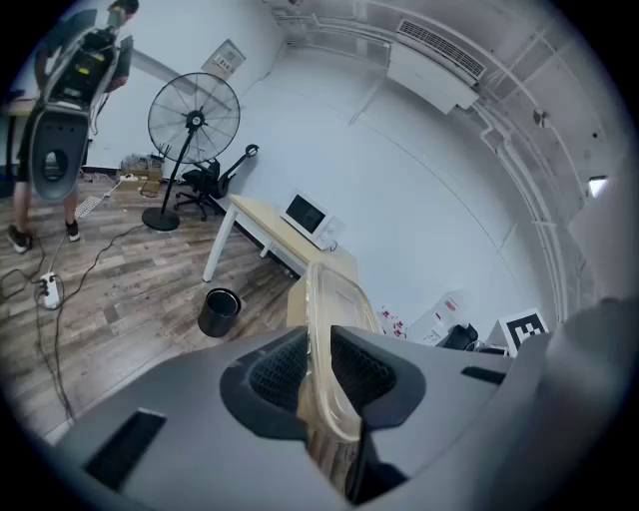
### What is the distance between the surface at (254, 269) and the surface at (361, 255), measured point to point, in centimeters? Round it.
approx. 131 centimeters

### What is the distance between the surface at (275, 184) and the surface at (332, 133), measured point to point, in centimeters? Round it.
approx. 102 centimeters

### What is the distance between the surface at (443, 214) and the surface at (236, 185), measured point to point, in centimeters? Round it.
approx. 292 centimeters

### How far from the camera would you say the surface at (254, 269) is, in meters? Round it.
approx. 1.69 meters

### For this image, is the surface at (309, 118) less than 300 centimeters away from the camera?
yes

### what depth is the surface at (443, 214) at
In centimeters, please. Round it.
approx. 158 centimeters

